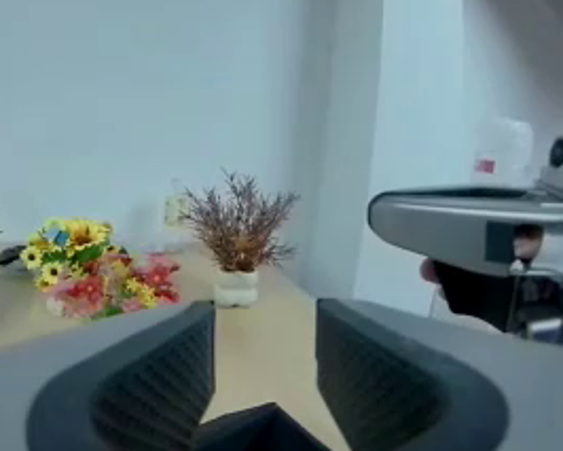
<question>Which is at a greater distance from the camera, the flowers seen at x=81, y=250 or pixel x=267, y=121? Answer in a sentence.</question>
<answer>In this photo, of the flowers seen at x=81, y=250 and pixel x=267, y=121, the more distant one is pixel x=267, y=121.</answer>
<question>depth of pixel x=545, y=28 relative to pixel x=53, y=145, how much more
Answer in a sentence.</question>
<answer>Measured from the camera, pixel x=545, y=28 sits behind pixel x=53, y=145 by 127.4 centimeters.</answer>
